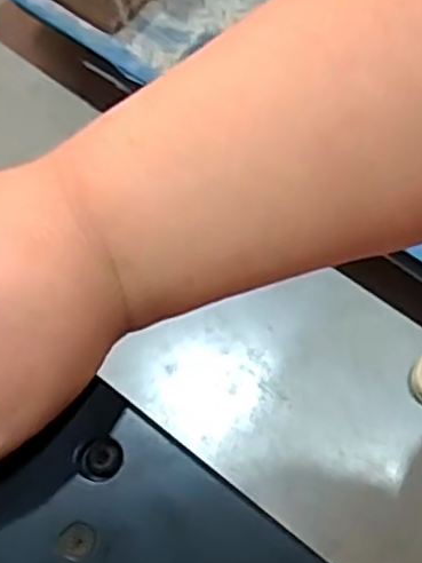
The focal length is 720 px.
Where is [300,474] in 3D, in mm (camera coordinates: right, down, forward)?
(134, 290, 1058)

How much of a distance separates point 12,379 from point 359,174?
0.10 metres

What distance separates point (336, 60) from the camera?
180 mm

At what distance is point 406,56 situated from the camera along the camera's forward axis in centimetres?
17.4

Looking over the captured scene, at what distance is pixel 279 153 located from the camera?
0.606ft

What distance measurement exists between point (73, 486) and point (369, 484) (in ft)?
3.01

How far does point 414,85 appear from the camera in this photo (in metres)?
0.17

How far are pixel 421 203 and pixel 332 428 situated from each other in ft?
3.14

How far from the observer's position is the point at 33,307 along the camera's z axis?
181 mm

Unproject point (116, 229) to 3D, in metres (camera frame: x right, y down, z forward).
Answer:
(-0.023, -0.012, 0.189)

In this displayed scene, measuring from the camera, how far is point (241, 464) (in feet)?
3.50

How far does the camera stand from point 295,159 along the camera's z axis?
0.18m

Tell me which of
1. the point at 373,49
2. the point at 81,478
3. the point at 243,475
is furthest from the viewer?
the point at 243,475

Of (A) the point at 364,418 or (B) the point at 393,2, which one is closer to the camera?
(B) the point at 393,2

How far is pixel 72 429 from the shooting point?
21.2 cm

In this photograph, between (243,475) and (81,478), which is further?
(243,475)

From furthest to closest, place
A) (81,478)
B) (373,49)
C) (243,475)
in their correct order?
(243,475), (81,478), (373,49)

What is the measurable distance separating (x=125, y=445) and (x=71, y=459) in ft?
0.05

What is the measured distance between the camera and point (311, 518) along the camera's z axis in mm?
1050

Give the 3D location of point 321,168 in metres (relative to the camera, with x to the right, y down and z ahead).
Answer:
(0.029, -0.028, 0.185)

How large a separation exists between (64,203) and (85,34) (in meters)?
1.09

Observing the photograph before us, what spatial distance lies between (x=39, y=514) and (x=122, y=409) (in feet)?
0.12
